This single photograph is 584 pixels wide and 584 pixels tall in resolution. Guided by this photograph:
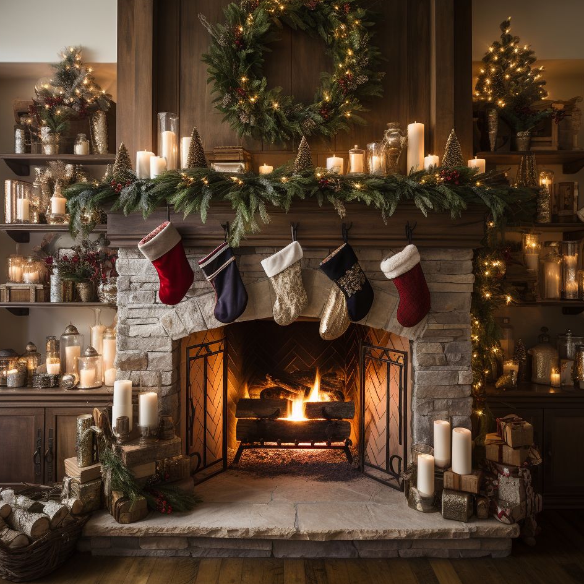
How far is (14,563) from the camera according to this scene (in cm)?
217

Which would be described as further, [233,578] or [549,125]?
[549,125]

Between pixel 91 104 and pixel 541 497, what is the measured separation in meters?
3.73

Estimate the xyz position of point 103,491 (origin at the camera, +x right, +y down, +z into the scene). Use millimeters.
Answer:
(-1000, 1059, 2495)

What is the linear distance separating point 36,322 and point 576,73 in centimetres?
431

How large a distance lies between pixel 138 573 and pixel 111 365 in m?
1.25

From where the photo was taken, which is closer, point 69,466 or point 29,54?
point 69,466

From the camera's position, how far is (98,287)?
3.15 m

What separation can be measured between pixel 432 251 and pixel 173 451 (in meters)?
1.82

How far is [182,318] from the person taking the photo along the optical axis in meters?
2.64

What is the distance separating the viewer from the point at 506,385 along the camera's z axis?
3.01 meters

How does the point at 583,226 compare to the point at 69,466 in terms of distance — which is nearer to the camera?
the point at 69,466

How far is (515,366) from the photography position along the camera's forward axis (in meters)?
3.02

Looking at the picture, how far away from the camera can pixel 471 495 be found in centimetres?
242

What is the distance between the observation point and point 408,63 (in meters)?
2.87

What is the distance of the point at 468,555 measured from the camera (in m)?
2.40

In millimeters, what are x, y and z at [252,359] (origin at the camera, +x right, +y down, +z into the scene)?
(-293, 494, 3428)

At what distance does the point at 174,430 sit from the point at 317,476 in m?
0.96

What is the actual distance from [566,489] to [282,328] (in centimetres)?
210

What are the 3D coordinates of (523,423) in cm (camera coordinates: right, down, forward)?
(130, 74, 259)

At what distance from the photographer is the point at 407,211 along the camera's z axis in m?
2.51
